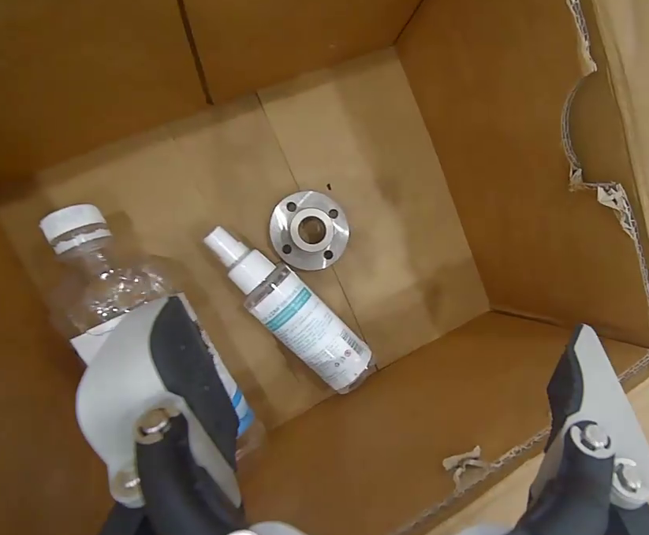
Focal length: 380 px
Prompt: I need to know: is the spot at pixel column 188, row 488 nearer the camera than the spot at pixel column 553, row 128 is?
Response: Yes.

Prompt: need distance the spot at pixel column 24, row 291 to the spot at pixel column 321, row 434
Answer in m. No need to be exact.
Response: My estimate is 0.19 m.

Prompt: What depth would a depth sensor at the camera report for the spot at pixel column 321, row 434 in m? No need to be exact.
Response: Roughly 0.23 m from the viewpoint.

Prompt: I want the one farther from the camera, the spot at pixel column 521, row 238 or the spot at pixel column 572, row 115.
Response: The spot at pixel column 521, row 238 lies farther out.

Prompt: need distance the spot at pixel column 553, row 128 to the spot at pixel column 460, row 255
Answer in m. No need to be exact.
Response: About 0.13 m.

Prompt: Of the spot at pixel column 24, row 291 and the spot at pixel column 460, row 255, which one is farther from the camera?
Response: The more distant is the spot at pixel column 460, row 255.

Prompt: How much distance lies between the spot at pixel column 572, row 115 and the spot at pixel column 188, row 488, point to point in m? No need to be exact.
Response: I get 0.21 m.

